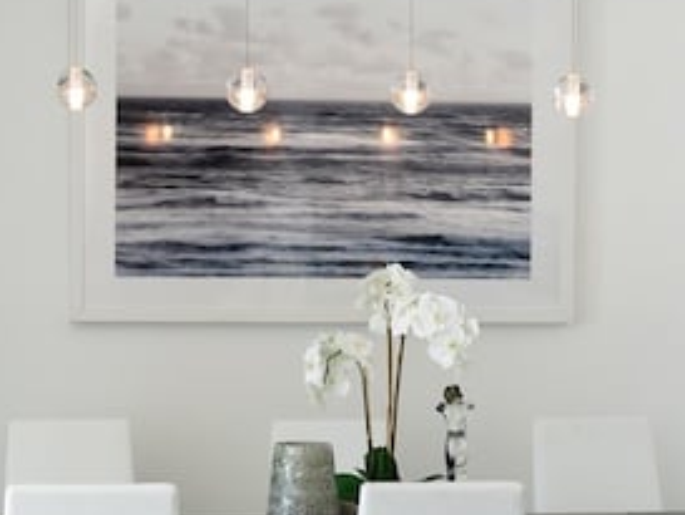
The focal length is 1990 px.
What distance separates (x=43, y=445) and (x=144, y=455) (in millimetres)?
489

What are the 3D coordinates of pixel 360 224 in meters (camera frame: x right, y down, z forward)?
(0.05, -0.09, 5.82)

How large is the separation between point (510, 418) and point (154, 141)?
4.35 feet

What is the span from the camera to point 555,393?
5931 millimetres

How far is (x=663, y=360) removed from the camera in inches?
235

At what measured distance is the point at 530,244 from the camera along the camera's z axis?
19.4ft

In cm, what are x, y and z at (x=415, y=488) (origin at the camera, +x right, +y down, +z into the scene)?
(14, 44, 380)

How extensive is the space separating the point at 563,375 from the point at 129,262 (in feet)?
4.36

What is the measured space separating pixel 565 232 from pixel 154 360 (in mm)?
1270

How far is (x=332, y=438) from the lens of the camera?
5.35m

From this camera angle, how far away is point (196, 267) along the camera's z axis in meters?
5.74

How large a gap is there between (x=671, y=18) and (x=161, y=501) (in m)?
2.90

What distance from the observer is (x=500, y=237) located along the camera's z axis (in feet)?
19.3

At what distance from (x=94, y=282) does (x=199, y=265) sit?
31cm

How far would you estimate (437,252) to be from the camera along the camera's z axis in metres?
5.86

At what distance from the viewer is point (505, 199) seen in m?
5.90

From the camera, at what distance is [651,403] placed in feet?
19.6

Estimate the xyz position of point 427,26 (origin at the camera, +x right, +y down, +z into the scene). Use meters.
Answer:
(0.25, -0.67, 5.85)
